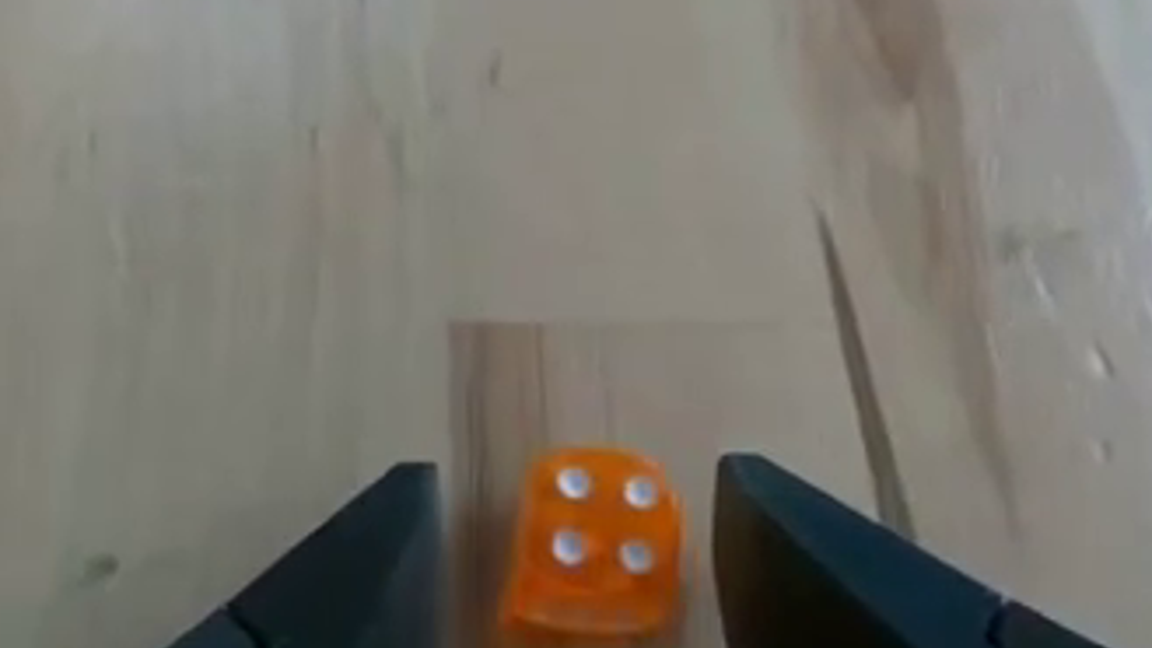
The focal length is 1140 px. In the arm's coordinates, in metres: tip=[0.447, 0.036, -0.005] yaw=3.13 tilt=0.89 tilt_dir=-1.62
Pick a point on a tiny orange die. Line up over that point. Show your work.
Tiny orange die: at (597, 548)
Going straight down, the gripper lands at: (600, 523)
Gap right in the image ≈ -0.001 m
Gap up in the image ≈ -0.003 m
Image right, in the arm's axes = (cos(yaw), sin(yaw)) = (cos(3.13), sin(3.13)) = (-1.000, 0.012)
Image up, in the arm's axes = (-sin(yaw), cos(yaw)) = (-0.012, -1.000)
Move = gap right * image right + gap up * image up = -0.001 * (-1.000, 0.012) + (-0.003) * (-0.012, -1.000) = (0.001, 0.003) m
New position = tip + move = (0.447, 0.036) + (0.001, 0.003) = (0.448, 0.039) m
Length of the move = sqrt(0.001^2 + 0.003^2) = 0.003 m
Already lined up (within 0.02 m)? 0.003 < 0.02, so yes
